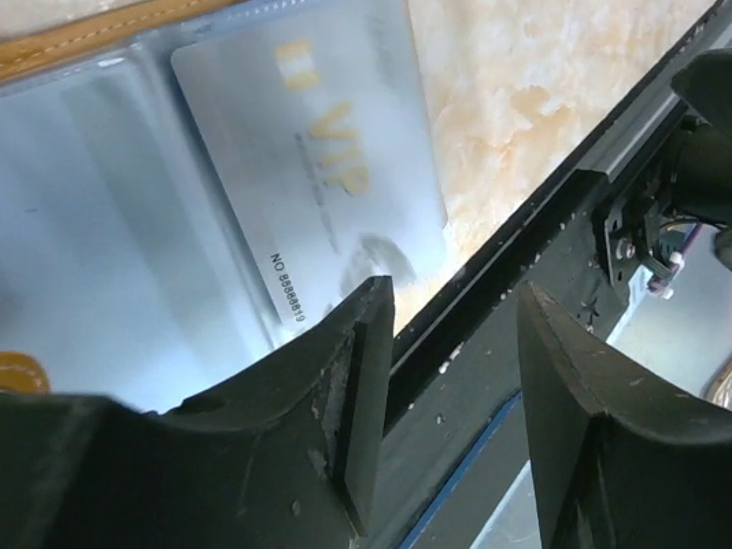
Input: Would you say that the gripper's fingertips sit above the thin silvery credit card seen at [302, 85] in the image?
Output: no
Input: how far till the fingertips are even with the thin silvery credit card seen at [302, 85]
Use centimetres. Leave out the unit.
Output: 4.5
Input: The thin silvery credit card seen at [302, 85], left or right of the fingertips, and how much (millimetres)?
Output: left: 39
